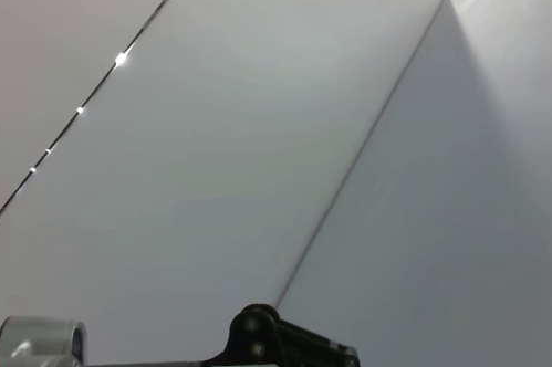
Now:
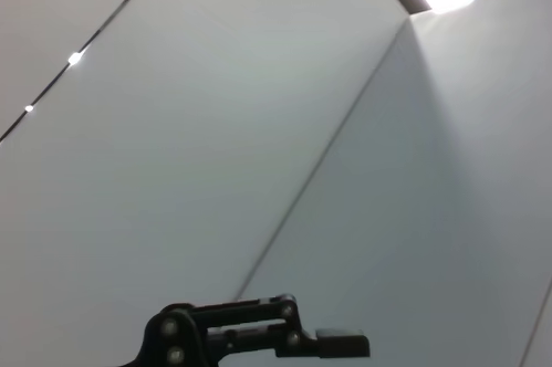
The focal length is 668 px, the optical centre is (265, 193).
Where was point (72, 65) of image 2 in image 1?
[118, 66]
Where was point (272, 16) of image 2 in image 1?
[310, 3]
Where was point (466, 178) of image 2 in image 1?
[514, 155]
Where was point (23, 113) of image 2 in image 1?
[75, 114]
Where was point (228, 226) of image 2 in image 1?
[276, 214]
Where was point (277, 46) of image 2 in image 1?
[316, 34]
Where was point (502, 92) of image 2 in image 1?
[548, 66]
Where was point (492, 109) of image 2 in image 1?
[539, 84]
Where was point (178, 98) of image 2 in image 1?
[221, 92]
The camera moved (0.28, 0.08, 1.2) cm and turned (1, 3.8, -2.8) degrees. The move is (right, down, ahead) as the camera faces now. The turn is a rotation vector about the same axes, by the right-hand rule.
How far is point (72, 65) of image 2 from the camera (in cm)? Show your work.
In image 1: (118, 66)
Lens distortion: small
With the camera's turn undone = (118, 66) rotated by (-1, -3.8, 2.8) degrees = (78, 68)
Shift in x = 78 - 72 = 6 px, too small to triangulate
Depth by eye ≈ 82.6 cm
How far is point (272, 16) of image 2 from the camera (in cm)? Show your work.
In image 1: (310, 3)
Lens distortion: small
With the camera's turn undone = (310, 3) rotated by (-1, -3.8, 2.8) degrees = (274, 17)
Shift in x = 274 - 272 = 2 px, too small to triangulate
Depth by eye ≈ 99.6 cm
